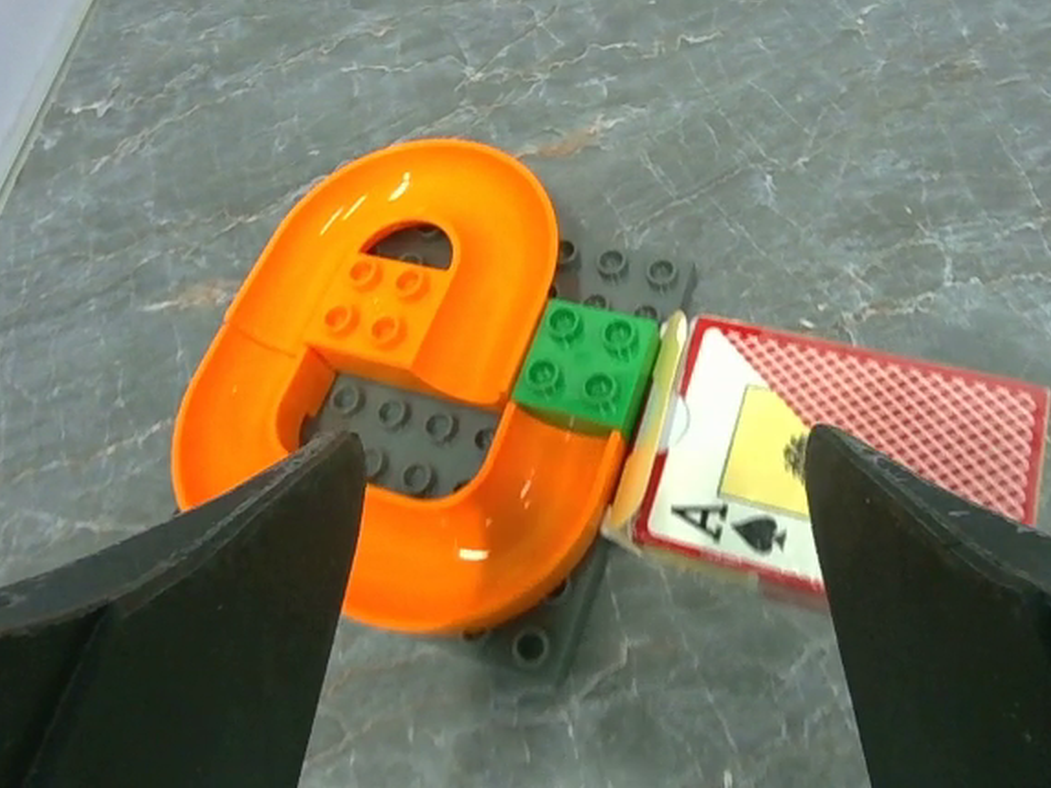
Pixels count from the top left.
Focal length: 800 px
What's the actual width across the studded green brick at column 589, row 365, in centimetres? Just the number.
3.3
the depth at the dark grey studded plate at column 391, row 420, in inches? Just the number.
9.1
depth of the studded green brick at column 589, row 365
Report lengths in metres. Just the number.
0.208
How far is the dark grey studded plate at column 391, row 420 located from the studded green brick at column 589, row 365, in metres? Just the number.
0.064
